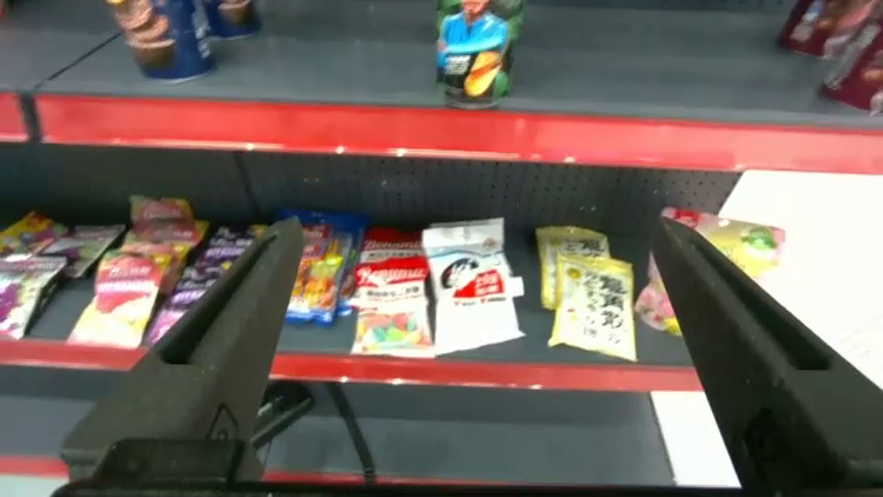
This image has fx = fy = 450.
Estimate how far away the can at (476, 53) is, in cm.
36.1
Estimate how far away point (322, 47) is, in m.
0.48
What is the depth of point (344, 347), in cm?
70.3
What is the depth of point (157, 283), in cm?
75.2
